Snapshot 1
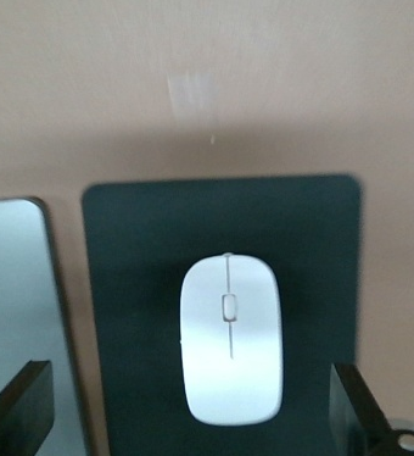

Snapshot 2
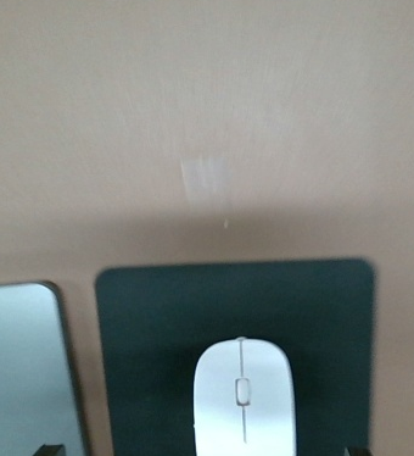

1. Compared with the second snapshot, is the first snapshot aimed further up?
no
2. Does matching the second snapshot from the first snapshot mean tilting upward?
yes
